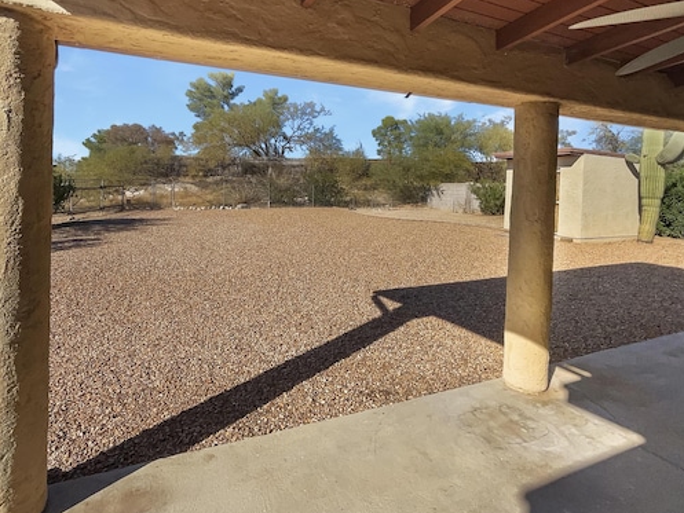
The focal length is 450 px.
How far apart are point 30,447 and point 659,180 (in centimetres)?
1561

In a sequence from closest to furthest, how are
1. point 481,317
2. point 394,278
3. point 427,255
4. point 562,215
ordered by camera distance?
point 481,317, point 394,278, point 427,255, point 562,215

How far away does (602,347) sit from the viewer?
4.93 meters

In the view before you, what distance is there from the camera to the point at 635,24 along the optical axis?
9.75ft

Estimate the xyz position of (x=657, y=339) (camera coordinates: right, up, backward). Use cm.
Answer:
(348, -92, -507)

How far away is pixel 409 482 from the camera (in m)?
2.46

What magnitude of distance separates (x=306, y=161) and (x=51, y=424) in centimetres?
2713

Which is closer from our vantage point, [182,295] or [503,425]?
[503,425]

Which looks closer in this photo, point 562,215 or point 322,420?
point 322,420

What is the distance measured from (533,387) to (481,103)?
226cm

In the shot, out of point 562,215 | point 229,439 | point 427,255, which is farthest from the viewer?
point 562,215

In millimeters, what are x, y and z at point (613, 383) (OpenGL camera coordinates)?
(2297, -1079, -3863)

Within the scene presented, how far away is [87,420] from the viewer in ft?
10.2

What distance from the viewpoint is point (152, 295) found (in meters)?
6.49

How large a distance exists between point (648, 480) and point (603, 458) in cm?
25

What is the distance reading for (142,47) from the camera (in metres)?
2.39

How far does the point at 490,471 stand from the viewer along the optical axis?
258 cm

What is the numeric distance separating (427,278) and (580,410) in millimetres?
5256

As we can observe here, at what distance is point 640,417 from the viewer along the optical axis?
10.7 feet

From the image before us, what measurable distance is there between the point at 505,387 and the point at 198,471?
247 cm

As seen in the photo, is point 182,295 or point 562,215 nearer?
point 182,295

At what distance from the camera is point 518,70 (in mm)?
3239

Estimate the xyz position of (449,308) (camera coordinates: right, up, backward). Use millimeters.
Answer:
(1518, -749, -6416)
